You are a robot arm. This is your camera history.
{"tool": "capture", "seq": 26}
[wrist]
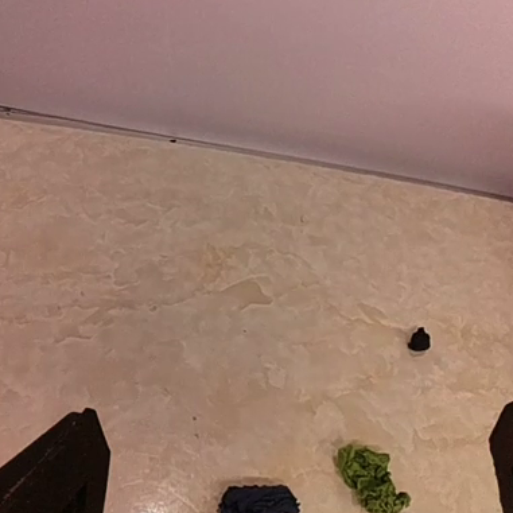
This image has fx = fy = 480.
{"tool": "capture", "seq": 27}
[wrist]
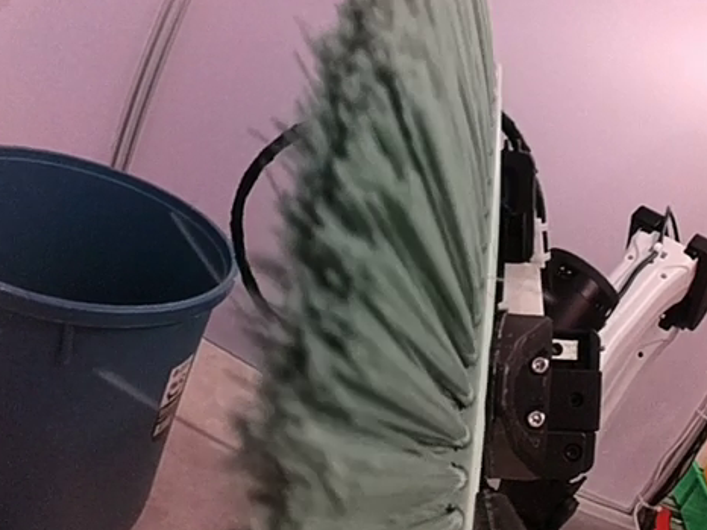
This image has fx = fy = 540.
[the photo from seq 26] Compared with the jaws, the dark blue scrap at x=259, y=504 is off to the left.
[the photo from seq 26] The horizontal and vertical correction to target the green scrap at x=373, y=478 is 6 cm right and 21 cm down.
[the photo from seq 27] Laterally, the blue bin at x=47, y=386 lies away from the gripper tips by 20 cm left.
